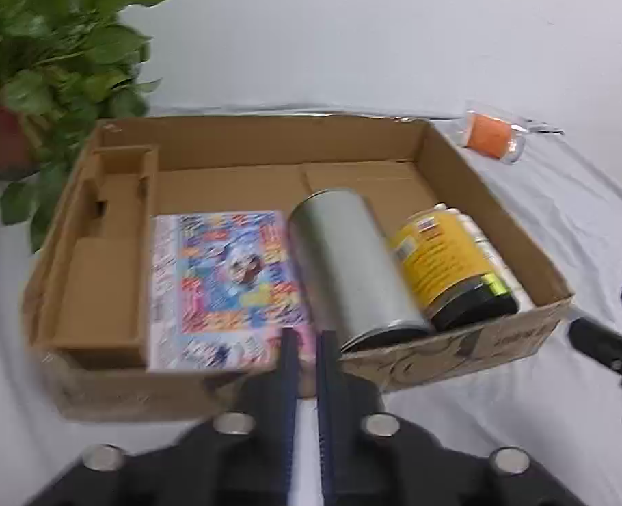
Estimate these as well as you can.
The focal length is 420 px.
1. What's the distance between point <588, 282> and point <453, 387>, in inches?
9.9 in.
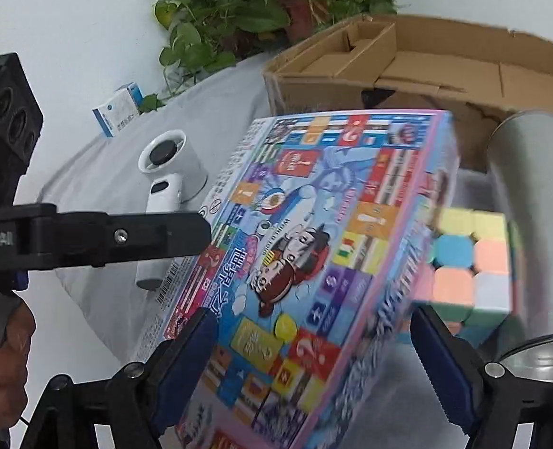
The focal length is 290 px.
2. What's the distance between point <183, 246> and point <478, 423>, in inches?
4.8 in.
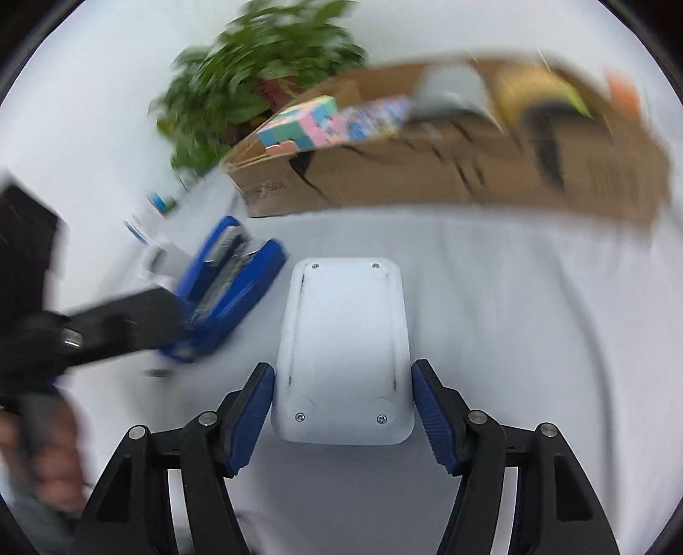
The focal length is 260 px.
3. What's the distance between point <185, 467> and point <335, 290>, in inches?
4.2 in.
